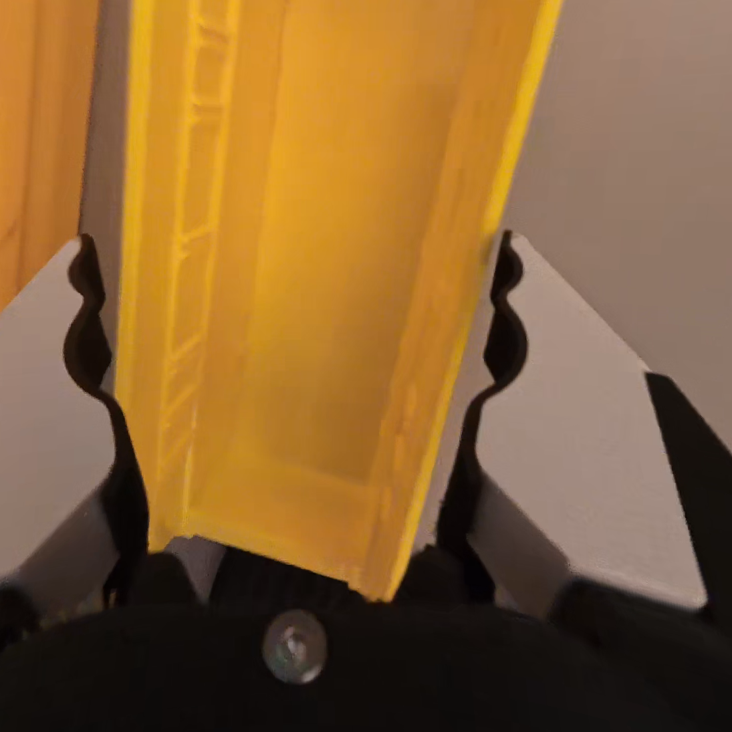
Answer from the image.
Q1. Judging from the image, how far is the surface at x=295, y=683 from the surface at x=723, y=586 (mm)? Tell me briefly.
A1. The direct distance between the surface at x=295, y=683 and the surface at x=723, y=586 works out to 47mm.

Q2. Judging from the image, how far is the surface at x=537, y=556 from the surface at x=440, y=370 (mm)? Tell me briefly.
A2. The direct distance between the surface at x=537, y=556 and the surface at x=440, y=370 works out to 92mm.

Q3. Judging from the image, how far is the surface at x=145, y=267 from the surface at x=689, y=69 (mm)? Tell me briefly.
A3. The direct distance between the surface at x=145, y=267 and the surface at x=689, y=69 works out to 213mm.

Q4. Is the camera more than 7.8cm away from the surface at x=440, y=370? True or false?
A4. true

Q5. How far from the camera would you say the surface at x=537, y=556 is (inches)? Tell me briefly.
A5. In camera coordinates, the surface at x=537, y=556 has a depth of 2.8in.

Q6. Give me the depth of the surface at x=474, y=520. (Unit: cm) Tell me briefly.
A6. From the lens, the surface at x=474, y=520 is about 7.9cm away.

